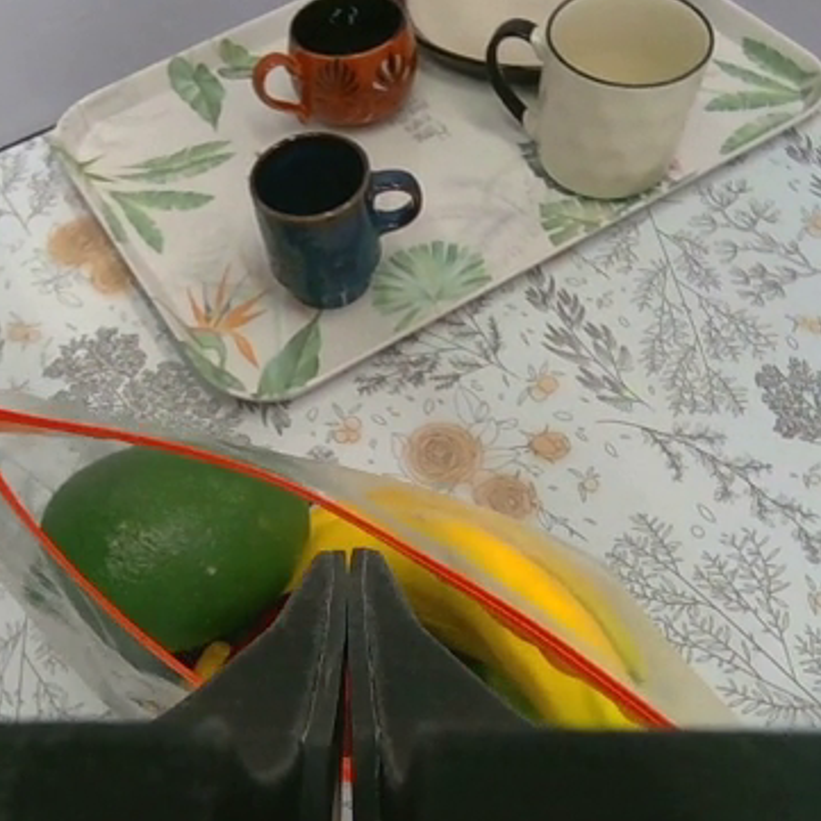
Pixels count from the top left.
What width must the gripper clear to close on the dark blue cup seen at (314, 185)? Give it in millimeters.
81
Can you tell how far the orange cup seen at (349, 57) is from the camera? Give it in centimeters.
53.4
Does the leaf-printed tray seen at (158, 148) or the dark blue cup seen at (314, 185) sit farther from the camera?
leaf-printed tray
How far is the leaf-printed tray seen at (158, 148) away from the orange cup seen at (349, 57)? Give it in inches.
5.9
